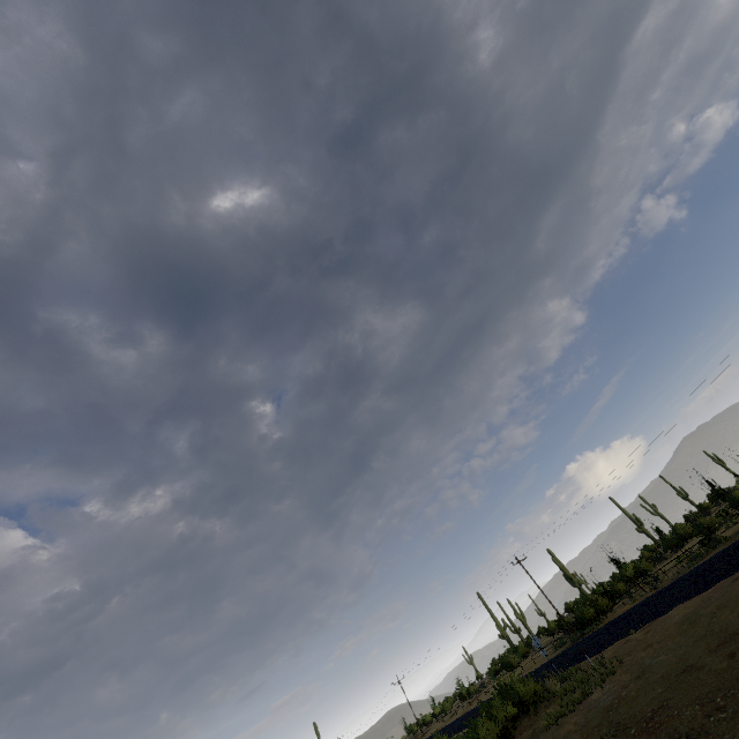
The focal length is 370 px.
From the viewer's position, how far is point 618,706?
44.7ft

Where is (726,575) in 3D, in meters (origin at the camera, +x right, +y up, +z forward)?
(16.91, -9.75, 17.48)

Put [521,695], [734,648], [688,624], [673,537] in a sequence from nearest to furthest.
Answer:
[734,648] < [688,624] < [521,695] < [673,537]

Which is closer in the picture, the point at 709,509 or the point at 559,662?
the point at 559,662

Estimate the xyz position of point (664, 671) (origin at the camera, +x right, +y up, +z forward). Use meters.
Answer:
(10.70, -10.95, 13.40)

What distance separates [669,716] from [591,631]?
28935 mm

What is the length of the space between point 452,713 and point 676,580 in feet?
184

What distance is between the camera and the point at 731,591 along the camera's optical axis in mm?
15477

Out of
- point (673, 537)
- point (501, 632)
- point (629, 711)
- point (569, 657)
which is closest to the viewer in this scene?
point (629, 711)

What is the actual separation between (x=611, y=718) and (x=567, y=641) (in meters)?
31.9

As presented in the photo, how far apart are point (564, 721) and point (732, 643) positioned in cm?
885

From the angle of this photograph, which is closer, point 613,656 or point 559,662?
point 613,656

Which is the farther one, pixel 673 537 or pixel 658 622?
pixel 673 537

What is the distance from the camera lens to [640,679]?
14.3 metres

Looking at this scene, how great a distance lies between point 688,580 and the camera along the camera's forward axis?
22.7 meters

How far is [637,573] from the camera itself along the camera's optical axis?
3734 centimetres

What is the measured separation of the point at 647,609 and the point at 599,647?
12.8 ft

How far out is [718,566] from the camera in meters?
20.3

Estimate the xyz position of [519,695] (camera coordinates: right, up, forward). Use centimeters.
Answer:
(852, -1858, 2105)

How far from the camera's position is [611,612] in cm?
3341

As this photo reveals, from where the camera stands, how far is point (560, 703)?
17.9 metres

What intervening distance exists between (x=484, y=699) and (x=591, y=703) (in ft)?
133

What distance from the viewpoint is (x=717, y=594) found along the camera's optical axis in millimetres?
16438
